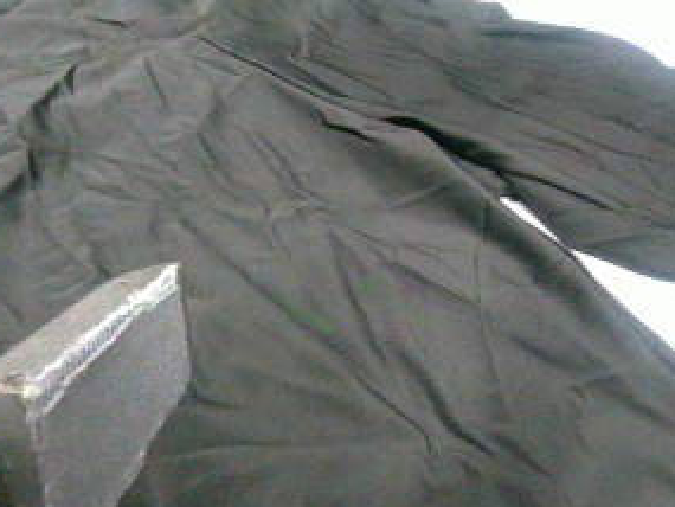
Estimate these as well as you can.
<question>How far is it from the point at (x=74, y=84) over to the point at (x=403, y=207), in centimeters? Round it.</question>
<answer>Somewhere around 17 cm.</answer>
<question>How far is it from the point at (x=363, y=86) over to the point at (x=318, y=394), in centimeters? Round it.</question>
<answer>Somewhere around 17 cm.</answer>
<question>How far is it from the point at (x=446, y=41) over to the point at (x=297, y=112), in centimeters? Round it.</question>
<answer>Somewhere around 13 cm.</answer>
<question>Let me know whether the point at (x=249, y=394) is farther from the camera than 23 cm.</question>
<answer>no</answer>
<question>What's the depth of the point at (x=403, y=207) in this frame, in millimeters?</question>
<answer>206 mm, roughly.</answer>
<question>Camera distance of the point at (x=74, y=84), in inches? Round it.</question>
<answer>Estimated at 10 in.</answer>
